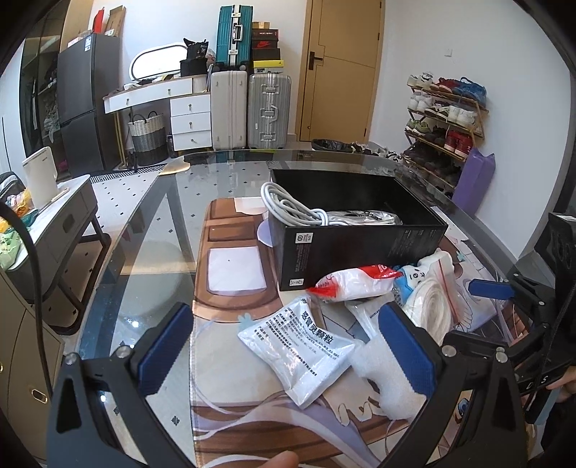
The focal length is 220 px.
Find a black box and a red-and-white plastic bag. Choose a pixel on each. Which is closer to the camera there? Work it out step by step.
Black box: pixel (259, 54), depth ≈ 136.2 cm
Red-and-white plastic bag: pixel (374, 280), depth ≈ 16.2 cm
Depths: 16.2 < 136.2
Closer: red-and-white plastic bag
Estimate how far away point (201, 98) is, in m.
1.429
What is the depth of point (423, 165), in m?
1.438
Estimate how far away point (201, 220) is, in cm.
29.1
